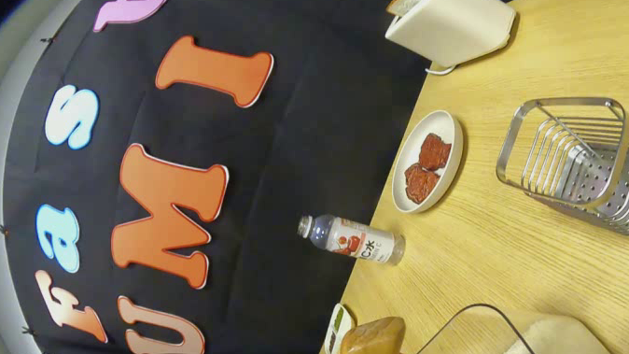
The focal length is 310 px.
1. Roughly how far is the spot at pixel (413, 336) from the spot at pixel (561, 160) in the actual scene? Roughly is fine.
14 in
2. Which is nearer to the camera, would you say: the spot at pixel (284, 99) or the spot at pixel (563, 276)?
the spot at pixel (563, 276)
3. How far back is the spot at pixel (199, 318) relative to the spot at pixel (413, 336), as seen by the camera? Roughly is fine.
15 in
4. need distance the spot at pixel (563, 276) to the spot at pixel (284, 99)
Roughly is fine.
27 in
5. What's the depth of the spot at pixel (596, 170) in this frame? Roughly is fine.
7 in
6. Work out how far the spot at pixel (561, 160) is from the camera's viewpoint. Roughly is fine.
8 in
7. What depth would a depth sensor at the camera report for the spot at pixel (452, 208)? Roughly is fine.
16 in
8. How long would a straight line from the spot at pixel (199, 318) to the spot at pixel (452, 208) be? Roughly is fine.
31 in
